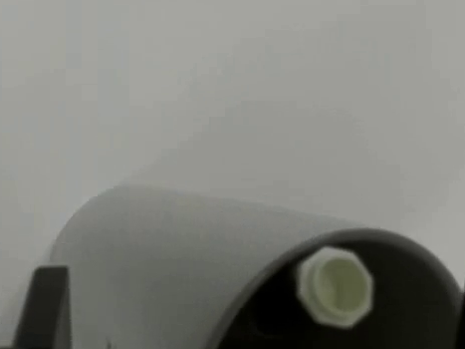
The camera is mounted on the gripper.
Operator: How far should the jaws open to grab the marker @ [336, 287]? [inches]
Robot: 0.6 inches
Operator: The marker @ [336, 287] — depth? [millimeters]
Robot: 152 millimeters
